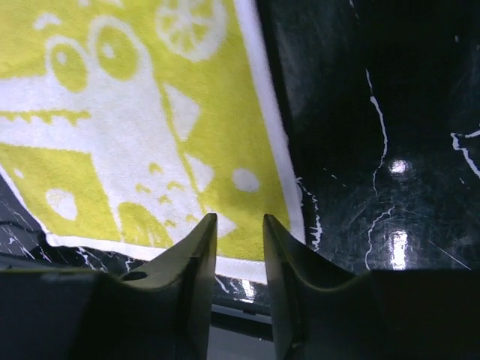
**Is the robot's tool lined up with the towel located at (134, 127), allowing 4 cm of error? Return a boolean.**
false

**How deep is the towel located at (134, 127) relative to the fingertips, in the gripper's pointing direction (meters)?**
0.045

